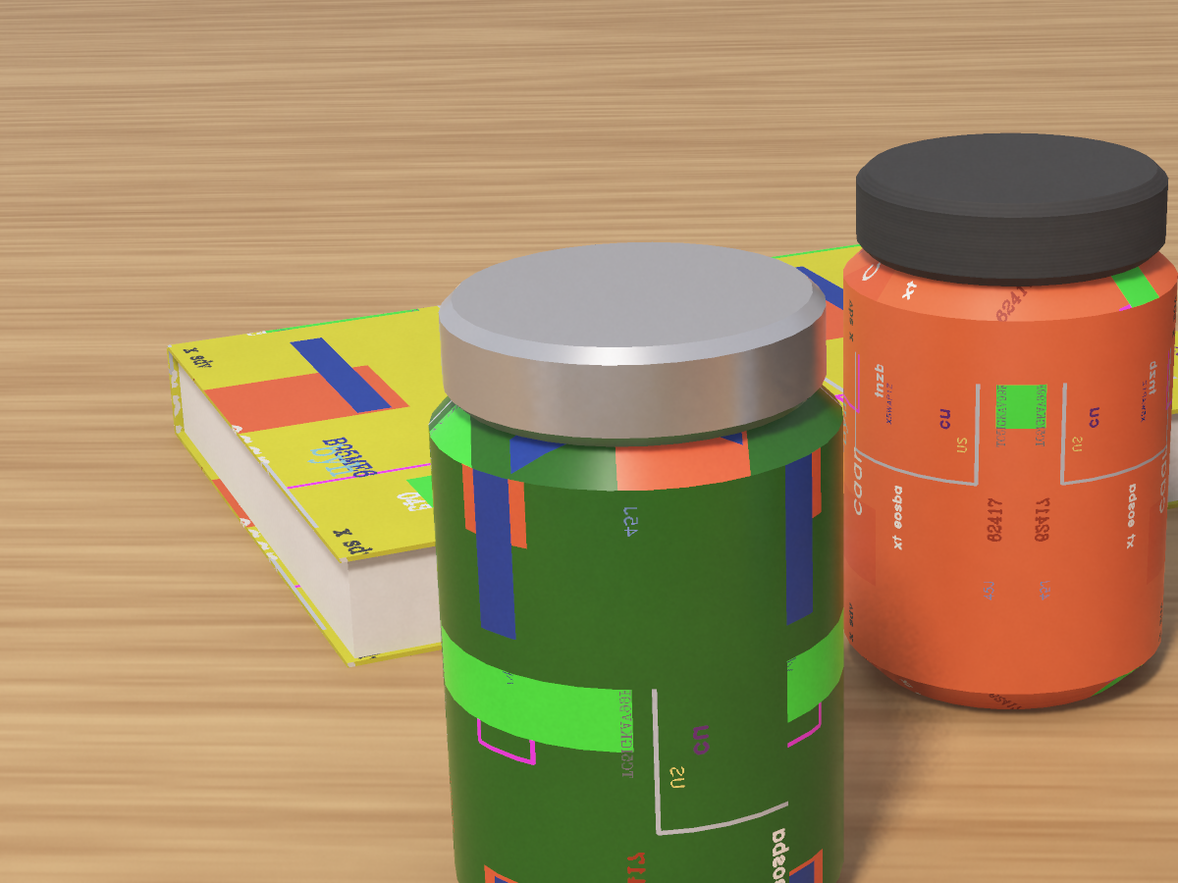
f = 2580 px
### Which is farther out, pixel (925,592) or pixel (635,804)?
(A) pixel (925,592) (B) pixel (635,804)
A

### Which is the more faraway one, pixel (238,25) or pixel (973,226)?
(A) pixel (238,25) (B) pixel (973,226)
A

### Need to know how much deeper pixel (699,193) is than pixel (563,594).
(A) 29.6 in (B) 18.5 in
B

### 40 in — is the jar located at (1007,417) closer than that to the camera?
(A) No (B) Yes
B

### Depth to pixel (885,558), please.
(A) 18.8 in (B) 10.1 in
A

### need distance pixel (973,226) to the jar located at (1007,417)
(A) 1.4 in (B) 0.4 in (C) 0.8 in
A

